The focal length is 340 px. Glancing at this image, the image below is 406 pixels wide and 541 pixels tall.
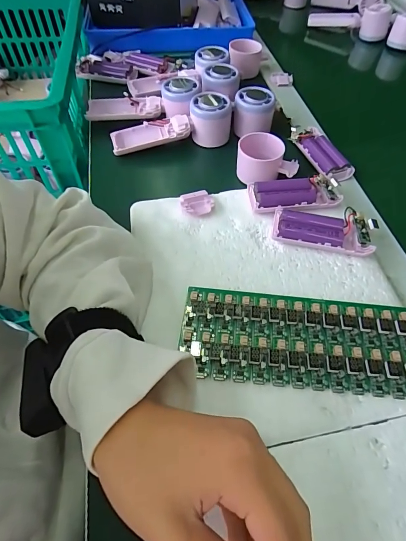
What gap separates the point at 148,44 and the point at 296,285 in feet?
1.799

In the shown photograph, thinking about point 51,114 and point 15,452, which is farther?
point 51,114

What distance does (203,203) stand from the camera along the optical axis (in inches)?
15.25

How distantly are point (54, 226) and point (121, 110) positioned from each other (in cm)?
29.5

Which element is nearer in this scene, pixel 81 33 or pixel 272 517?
pixel 272 517

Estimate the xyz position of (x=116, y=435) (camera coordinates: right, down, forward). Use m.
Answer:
(-0.048, 0.092, 0.201)

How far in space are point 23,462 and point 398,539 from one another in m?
0.278

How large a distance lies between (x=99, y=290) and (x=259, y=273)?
0.508ft

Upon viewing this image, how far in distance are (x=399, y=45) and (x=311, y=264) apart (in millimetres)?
622

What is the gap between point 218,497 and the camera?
18.0 cm

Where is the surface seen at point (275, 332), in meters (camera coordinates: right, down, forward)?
(0.065, 0.054, 0.302)

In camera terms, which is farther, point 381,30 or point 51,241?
point 381,30

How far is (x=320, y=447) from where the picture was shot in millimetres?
260

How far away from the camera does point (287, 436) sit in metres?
0.266

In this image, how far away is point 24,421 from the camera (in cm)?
25.1

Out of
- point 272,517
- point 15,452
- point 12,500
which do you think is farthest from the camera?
point 15,452

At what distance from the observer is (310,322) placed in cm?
29.8

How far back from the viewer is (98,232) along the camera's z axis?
0.301m

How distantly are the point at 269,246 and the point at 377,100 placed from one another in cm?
64.3

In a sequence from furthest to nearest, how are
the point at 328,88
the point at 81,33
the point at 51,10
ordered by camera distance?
the point at 328,88 > the point at 51,10 > the point at 81,33

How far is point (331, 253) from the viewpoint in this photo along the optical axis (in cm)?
35.4

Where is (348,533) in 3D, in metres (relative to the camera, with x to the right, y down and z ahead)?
(0.096, 0.172, 0.229)

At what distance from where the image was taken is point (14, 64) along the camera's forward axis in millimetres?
759
